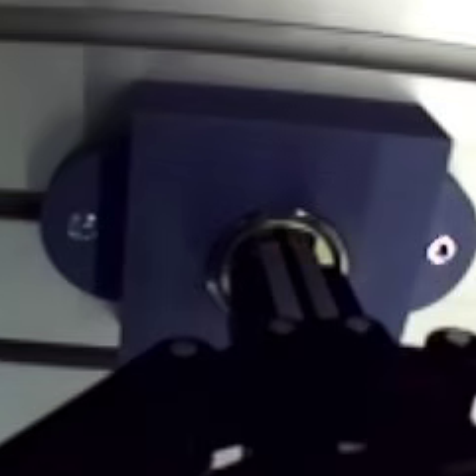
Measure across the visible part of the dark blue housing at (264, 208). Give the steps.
Real size ≈ 11.3 cm
Edge pixels: (40, 231), (460, 189)
Apparent size = √((460 − 40)² + (231 − 189)²) = 422 px
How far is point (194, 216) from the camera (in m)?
0.18
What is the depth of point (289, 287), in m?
0.15
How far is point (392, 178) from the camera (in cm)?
17.1
